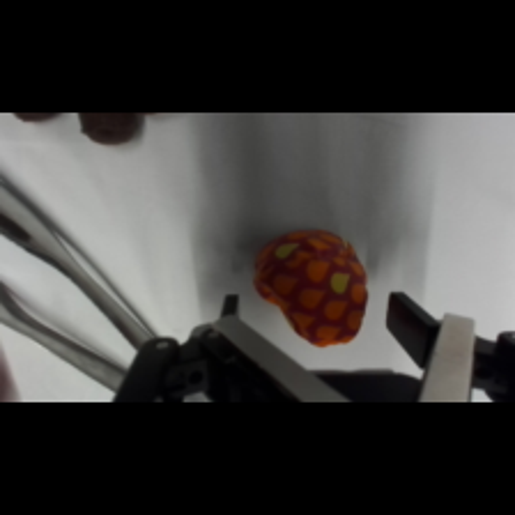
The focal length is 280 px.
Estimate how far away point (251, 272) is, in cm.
18.1
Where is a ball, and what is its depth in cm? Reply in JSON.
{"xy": [313, 288], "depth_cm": 13.5}
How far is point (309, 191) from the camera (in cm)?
16.8
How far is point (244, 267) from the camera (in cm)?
18.0
